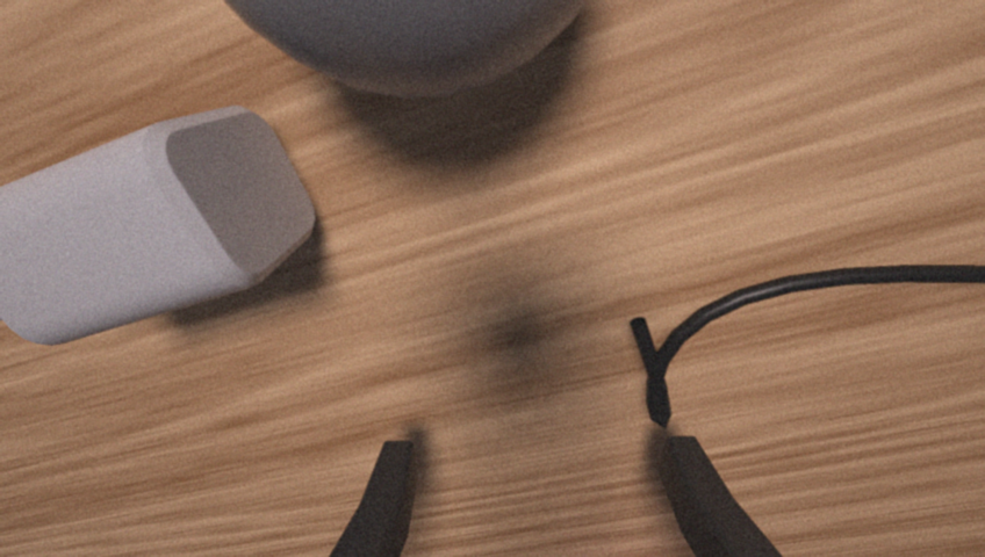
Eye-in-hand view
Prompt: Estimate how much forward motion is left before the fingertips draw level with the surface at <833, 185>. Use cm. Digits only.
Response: 1.5

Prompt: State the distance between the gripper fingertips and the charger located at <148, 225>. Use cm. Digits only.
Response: 9.7

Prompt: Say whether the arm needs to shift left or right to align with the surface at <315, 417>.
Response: left

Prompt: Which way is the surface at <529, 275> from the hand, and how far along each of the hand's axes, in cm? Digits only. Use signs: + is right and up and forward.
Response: [-0.3, +4.4, +1.8]

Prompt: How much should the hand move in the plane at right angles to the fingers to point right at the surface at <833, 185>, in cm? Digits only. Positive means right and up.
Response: [+6.1, +6.8]

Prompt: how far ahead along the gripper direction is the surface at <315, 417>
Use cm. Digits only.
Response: 2.0

